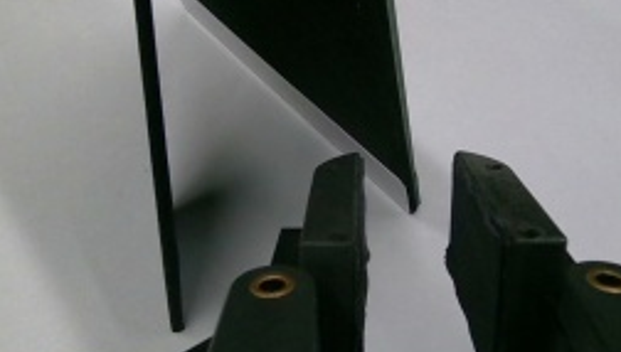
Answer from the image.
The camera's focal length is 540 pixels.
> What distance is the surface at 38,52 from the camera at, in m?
Around 0.25 metres.
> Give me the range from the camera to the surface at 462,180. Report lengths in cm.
It's 9 centimetres away.
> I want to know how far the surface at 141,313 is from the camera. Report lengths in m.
Its depth is about 0.19 metres.
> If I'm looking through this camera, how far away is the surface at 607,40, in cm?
I'd estimate 25 centimetres.
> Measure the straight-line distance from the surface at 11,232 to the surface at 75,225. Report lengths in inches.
They're about 1 inch apart.
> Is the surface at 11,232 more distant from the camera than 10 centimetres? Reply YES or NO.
YES
